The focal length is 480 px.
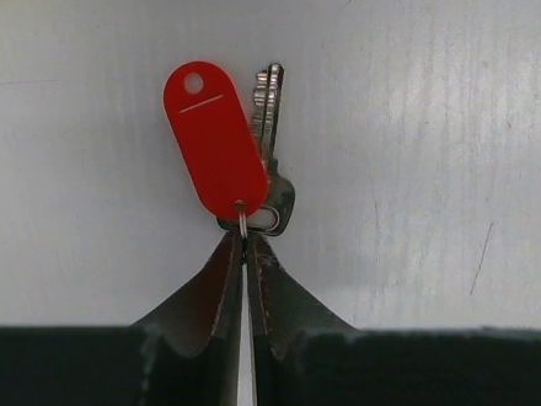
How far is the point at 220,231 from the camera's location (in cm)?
15.5

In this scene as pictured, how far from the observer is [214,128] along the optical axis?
13.3 centimetres

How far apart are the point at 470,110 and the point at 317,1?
5.3 centimetres

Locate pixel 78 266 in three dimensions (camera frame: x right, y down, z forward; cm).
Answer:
(-6.6, 2.2, 16.3)

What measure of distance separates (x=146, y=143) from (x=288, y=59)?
0.05 m

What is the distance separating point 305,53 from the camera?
0.448 feet

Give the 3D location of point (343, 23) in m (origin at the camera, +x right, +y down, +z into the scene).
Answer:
(0.020, -0.050, 0.133)

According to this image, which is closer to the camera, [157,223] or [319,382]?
[319,382]

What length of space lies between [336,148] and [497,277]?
0.06 m

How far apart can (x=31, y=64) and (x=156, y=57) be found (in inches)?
1.59

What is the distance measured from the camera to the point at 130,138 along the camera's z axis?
0.15 meters

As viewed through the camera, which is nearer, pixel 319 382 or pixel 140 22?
pixel 319 382

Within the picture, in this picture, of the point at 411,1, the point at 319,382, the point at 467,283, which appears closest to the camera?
the point at 319,382

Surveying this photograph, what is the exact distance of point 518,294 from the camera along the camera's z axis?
15.3 cm

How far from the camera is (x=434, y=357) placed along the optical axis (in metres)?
0.03

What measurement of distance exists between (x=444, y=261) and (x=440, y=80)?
5.5cm

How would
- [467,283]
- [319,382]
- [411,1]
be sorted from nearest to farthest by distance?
[319,382] → [411,1] → [467,283]

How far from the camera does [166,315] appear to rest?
8.4cm

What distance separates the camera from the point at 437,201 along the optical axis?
0.479 ft

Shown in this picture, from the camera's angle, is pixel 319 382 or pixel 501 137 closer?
pixel 319 382

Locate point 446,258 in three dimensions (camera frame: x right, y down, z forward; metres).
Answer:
(0.054, 0.017, 0.151)

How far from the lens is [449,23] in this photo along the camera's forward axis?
13.1 cm

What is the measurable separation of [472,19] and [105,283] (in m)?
0.14
